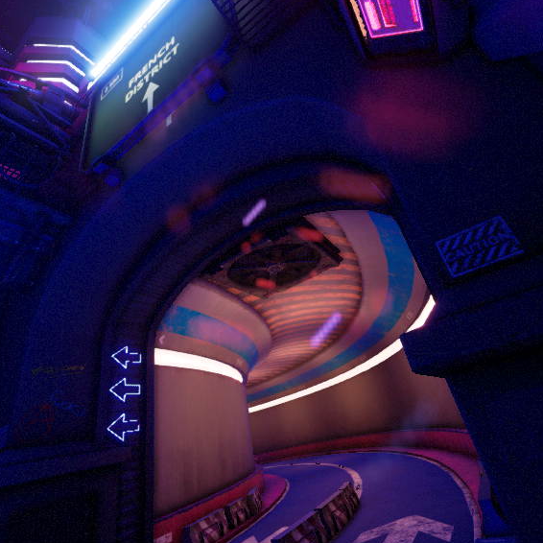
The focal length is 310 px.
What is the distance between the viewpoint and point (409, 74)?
18.4ft

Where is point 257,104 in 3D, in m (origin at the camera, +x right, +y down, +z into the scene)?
(-0.36, -4.47, 8.07)

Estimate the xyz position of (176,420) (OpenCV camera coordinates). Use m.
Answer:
(-4.81, 7.53, 16.04)

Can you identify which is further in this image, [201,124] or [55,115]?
[55,115]

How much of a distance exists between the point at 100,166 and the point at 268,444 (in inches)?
2045

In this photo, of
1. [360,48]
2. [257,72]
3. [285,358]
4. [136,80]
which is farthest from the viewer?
[285,358]

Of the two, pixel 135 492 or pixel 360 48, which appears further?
pixel 135 492

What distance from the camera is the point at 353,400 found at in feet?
125

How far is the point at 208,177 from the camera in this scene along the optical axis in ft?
37.7

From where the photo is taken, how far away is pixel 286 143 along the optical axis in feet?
31.0

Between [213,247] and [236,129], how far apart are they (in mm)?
6325

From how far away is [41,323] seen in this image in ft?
39.5

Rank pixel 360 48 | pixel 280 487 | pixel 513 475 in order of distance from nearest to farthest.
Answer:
1. pixel 513 475
2. pixel 360 48
3. pixel 280 487

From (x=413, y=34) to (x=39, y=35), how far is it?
3504 centimetres

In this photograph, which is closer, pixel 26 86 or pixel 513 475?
pixel 513 475

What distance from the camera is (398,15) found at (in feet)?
16.3

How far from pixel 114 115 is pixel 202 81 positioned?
5.03 metres

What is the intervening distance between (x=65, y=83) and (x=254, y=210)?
74.8 ft

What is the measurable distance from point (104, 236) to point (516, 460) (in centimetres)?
1345

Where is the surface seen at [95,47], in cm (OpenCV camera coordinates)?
(-1661, -2125, 2921)

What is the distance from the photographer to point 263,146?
32.3 ft

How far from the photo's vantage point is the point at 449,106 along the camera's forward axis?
195 inches

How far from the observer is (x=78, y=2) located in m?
30.6
